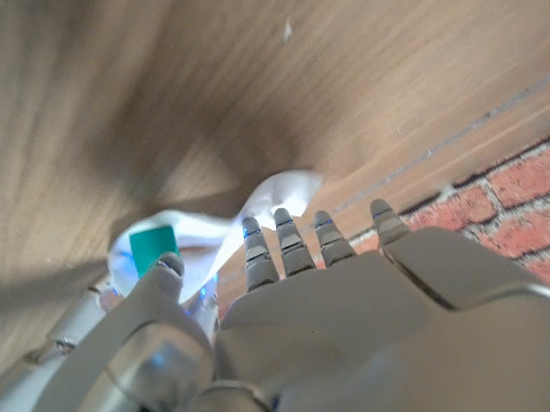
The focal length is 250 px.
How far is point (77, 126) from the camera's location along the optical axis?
3.41 inches

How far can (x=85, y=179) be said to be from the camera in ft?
0.356

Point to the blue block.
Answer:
(155, 248)

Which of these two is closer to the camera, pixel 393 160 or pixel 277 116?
pixel 277 116

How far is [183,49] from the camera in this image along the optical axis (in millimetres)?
79

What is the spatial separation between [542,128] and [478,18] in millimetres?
349

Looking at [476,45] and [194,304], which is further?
[194,304]

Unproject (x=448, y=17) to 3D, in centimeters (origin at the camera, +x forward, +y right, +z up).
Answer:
(11.0, 7.3, 7.3)

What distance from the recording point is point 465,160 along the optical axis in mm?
343

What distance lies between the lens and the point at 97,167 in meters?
0.105

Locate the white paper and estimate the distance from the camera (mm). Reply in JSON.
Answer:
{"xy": [285, 196], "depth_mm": 167}

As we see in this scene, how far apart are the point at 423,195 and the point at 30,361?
507 mm

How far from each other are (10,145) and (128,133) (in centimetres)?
3.5

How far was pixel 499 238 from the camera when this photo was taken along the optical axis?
0.422m

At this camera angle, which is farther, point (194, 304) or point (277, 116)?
point (194, 304)

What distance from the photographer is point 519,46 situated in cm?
15.1

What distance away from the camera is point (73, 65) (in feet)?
0.233

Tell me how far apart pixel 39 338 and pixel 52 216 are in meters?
0.283

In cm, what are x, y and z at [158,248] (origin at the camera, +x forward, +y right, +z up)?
(15.1, -6.9, -2.4)
